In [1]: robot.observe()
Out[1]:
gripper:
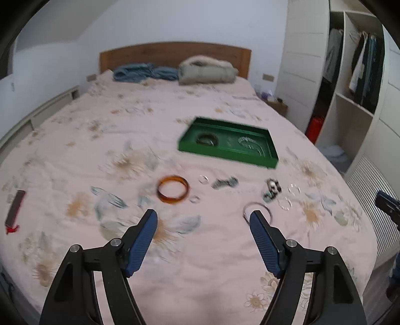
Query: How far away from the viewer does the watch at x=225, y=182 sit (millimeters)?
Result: 368
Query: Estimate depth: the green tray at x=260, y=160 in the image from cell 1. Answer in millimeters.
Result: 418
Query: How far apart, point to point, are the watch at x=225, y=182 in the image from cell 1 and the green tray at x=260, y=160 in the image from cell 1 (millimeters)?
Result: 134
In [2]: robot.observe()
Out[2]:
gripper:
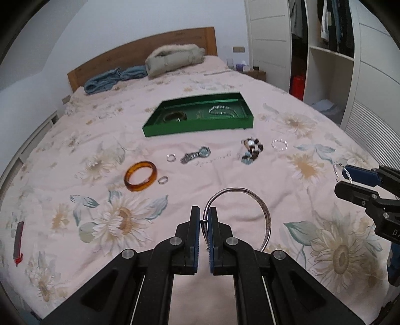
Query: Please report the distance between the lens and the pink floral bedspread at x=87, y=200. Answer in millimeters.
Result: 261
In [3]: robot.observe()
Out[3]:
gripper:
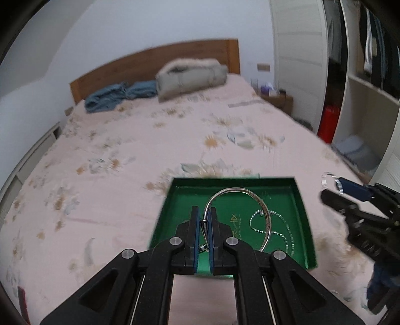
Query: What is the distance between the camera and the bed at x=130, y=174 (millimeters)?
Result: 440
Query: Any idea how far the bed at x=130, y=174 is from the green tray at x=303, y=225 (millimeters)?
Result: 478
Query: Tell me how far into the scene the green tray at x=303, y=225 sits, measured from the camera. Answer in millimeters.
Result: 248
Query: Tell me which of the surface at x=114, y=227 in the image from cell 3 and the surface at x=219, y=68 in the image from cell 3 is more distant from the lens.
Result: surface at x=219, y=68 in the image from cell 3
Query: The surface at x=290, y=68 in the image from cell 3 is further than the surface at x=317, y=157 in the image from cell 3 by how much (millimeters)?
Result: 718
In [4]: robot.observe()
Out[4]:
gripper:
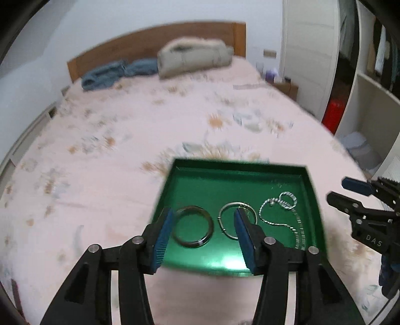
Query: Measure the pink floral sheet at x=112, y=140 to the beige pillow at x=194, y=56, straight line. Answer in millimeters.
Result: 781
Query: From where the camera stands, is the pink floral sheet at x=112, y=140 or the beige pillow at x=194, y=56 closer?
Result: pink floral sheet
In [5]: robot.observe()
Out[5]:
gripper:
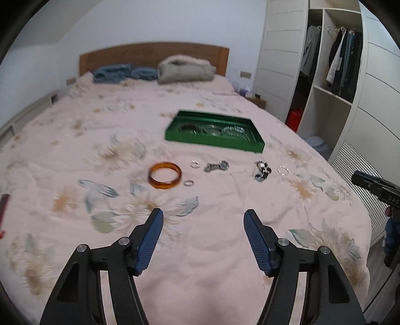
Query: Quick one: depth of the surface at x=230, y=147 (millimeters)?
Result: 446
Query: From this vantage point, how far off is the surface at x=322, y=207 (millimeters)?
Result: 293
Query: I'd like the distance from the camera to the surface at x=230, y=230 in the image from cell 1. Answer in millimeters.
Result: 274
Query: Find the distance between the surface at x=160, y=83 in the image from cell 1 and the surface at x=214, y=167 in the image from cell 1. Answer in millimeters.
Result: 1228
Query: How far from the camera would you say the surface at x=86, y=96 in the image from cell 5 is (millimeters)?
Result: 907
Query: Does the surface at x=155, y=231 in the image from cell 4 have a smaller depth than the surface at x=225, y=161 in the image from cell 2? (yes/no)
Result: Yes.
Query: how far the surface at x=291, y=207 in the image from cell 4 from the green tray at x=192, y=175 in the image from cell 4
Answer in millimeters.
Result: 217
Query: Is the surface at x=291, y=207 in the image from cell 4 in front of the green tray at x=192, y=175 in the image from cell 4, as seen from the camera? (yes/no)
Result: Yes.
